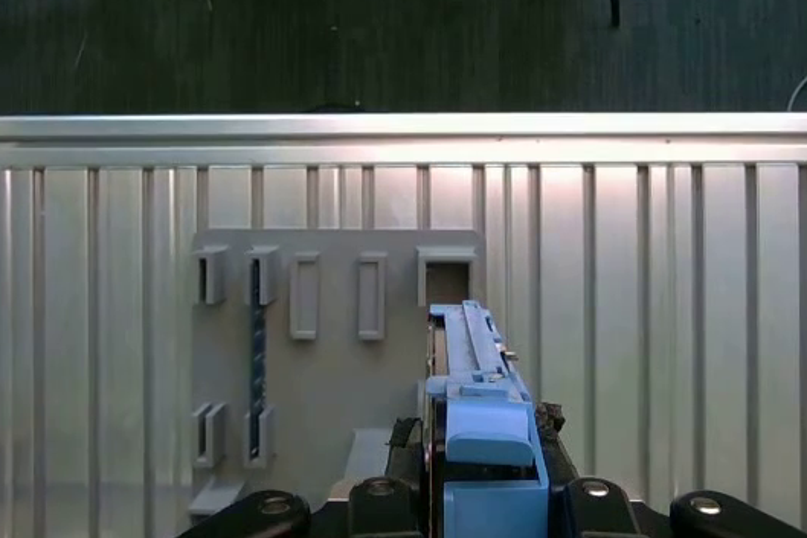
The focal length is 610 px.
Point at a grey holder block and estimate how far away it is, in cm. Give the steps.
Location: (371, 269)
Endpoints: (372, 252), (372, 340)
Size in pixels = 340 − 252 = 88 px
True size ≈ 6.1 cm
Depth = focal length × true size / size in pixels = 610 × 6.1 / 88 = 42.3 cm
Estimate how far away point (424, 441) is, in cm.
13.6
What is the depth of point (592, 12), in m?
1.27
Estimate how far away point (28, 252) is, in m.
0.43
